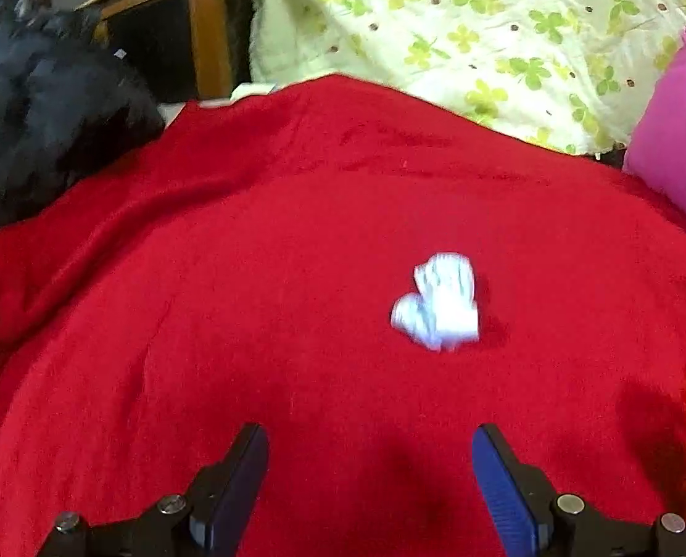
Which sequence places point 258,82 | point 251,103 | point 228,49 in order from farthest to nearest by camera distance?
point 258,82 > point 228,49 > point 251,103

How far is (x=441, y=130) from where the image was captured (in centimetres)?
56.1

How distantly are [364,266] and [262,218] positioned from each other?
13.4cm

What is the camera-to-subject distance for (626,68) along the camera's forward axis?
578 millimetres

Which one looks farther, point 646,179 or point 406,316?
point 646,179

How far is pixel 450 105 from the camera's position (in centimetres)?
71.2

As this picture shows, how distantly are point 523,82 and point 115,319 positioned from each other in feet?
2.904

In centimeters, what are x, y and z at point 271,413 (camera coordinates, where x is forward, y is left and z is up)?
(19.9, 4.1, -7.4)

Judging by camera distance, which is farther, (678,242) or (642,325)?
(678,242)

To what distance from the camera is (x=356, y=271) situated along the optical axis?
30.0cm

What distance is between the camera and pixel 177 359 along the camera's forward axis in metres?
0.231

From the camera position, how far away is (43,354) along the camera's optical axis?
0.787 ft

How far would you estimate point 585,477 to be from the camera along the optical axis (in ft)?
0.494

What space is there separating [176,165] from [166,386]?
0.347 meters

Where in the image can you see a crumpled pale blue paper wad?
(439, 303)

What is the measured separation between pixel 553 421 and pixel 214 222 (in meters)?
0.350

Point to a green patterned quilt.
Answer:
[492,0]

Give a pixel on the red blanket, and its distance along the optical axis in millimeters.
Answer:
(245, 309), 268 millimeters

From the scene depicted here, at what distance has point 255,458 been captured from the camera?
9.8cm

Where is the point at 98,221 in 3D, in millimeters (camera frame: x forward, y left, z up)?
(356, 272, 73)
